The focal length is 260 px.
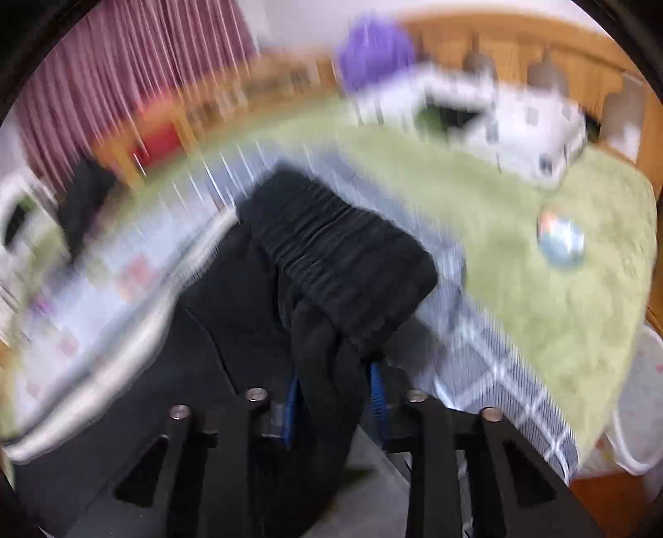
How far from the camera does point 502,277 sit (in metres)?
0.190

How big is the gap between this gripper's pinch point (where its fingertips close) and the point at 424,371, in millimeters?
64

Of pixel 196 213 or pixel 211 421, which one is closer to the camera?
pixel 211 421

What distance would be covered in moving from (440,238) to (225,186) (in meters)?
0.408

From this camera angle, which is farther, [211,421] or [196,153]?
[196,153]

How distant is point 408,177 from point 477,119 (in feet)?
0.759

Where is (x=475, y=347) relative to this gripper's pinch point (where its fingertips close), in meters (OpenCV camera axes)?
(0.096, 0.010, 0.026)

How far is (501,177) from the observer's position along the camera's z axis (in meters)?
0.304

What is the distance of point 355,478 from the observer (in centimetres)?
11.7

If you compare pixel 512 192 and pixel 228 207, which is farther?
pixel 228 207

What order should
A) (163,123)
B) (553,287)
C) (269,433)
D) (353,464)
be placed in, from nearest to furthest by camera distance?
1. (269,433)
2. (353,464)
3. (553,287)
4. (163,123)

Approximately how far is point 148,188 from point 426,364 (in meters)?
1.029

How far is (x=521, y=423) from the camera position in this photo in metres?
0.114

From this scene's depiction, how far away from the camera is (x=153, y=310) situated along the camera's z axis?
26.4cm

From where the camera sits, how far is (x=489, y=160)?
34.1cm

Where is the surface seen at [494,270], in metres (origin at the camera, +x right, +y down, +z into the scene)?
(0.141, -0.011, 0.197)

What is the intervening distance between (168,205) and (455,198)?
0.587 meters

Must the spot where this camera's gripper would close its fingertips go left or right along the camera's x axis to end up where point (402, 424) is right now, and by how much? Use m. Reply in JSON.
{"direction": "right", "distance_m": 0.019}

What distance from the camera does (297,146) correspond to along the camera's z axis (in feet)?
1.898

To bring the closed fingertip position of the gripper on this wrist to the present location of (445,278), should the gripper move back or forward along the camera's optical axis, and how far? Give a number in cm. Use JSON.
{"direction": "forward", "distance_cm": 6.0}

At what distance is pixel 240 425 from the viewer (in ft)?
0.191

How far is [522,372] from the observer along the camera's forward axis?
13.6cm

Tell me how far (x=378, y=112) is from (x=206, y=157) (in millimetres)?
579

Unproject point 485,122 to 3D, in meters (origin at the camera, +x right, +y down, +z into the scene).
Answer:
(0.285, -0.304, 0.355)

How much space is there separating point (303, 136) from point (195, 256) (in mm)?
512

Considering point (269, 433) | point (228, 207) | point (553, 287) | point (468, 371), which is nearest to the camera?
point (269, 433)

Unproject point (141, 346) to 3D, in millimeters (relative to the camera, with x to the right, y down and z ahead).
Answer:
(-222, 74, 223)
